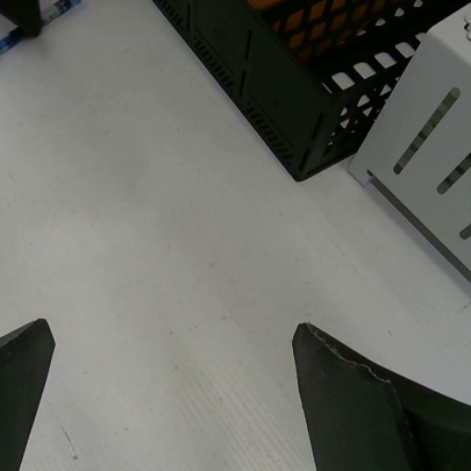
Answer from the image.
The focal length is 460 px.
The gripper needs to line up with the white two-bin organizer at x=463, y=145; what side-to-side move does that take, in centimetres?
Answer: right 16.2 cm
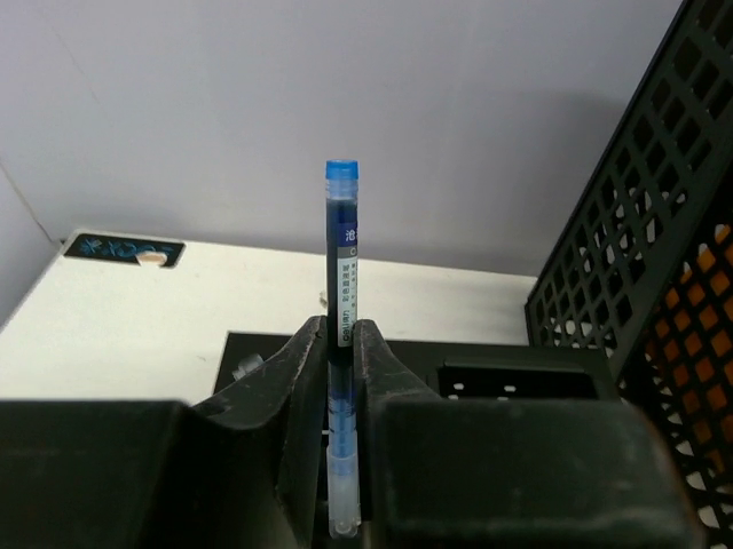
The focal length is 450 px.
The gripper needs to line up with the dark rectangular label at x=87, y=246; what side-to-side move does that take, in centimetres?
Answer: left 26.1 cm
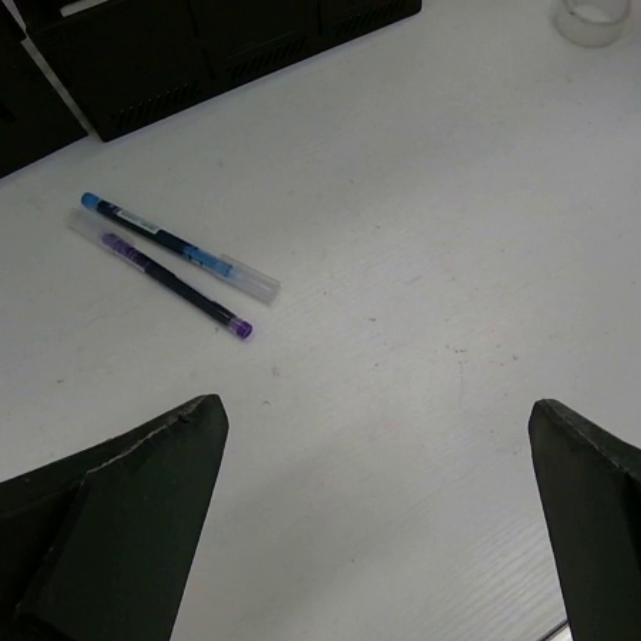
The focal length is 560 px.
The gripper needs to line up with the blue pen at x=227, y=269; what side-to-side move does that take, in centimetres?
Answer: left 10.0 cm
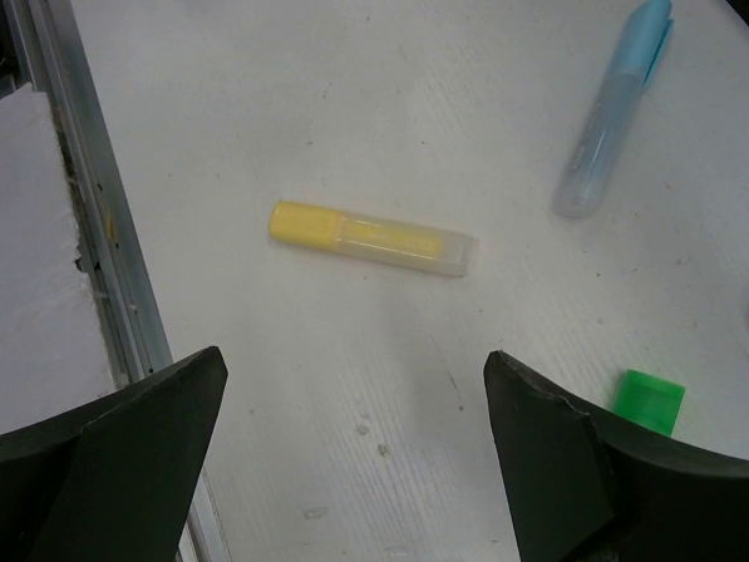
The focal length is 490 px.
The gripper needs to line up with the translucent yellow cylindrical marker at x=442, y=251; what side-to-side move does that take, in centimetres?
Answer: right 4.2 cm
